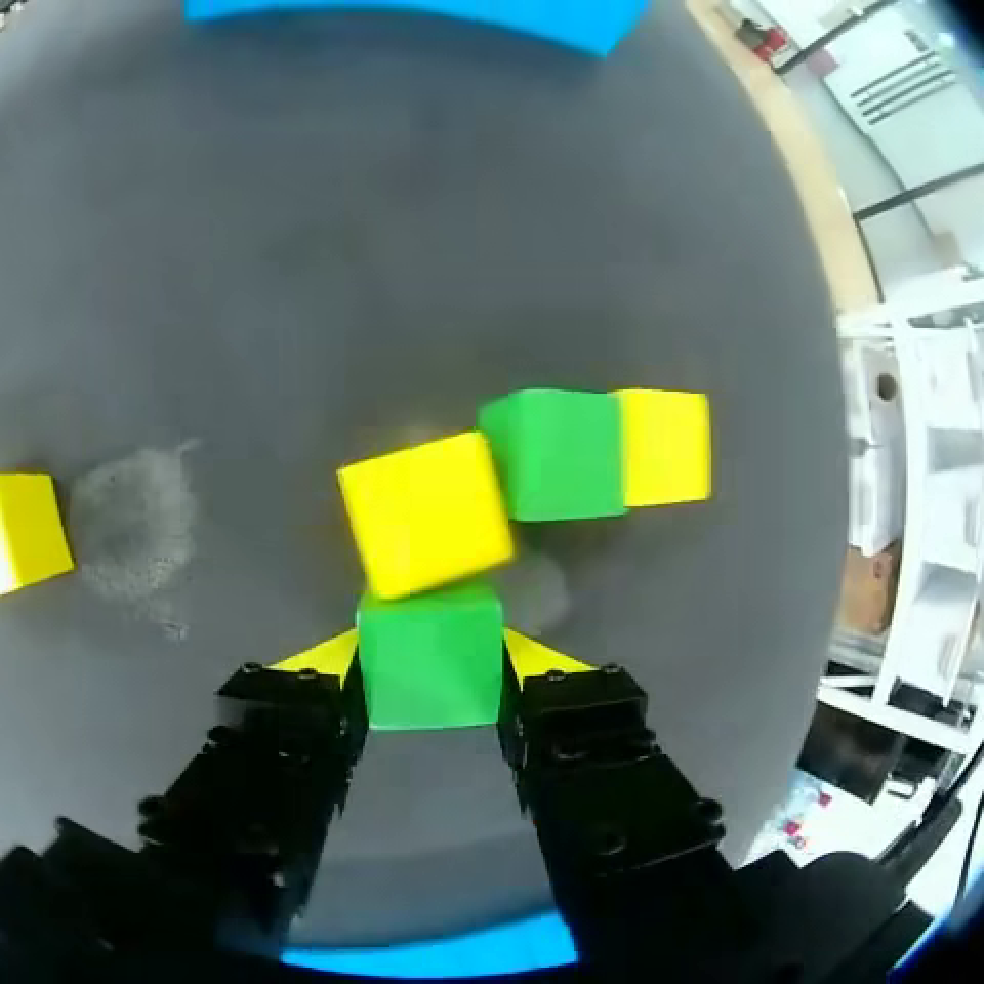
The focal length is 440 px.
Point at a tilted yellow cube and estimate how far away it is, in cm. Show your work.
Pixel: (425, 515)
Opposite edges: (353, 536), (501, 496)
Span in the image = sqrt((501 - 353)^2 + (536 - 496)^2) = 153 px
Actual span ≈ 3.2 cm
Distance from the camera = focal length * actual span / span in the image = 440 * 3.2 / 153 = 9.2 cm
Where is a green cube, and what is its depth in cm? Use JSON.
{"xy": [431, 708], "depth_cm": 8.6}
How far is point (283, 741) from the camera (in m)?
0.062
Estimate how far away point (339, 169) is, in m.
0.109
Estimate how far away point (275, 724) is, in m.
0.064
